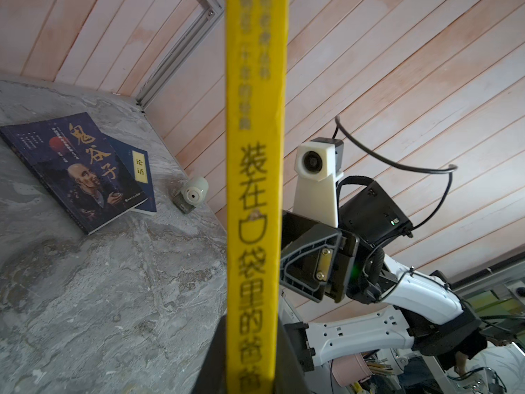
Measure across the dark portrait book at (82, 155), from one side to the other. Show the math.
True size ≈ 14.9 cm
Opposite edges: (45, 187), (105, 136)
Apparent size = √((105 - 45)² + (187 - 136)²) = 79 px
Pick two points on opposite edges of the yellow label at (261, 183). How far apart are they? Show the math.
True size ≈ 1.2 cm
Opposite edges: (227, 182), (282, 184)
Apparent size = √((282 - 227)² + (184 - 182)²) = 55 px
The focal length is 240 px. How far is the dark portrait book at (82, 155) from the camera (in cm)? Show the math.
Distance = focal length × true size / apparent size = 240 × 14.9 / 79 = 45.3 cm
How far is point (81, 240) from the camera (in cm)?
38.5
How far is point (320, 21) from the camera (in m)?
0.644
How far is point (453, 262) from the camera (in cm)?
67.7
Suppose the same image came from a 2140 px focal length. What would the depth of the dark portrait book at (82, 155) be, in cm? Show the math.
Distance = focal length × true size / apparent size = 2140 × 14.9 / 79 = 403.6 cm
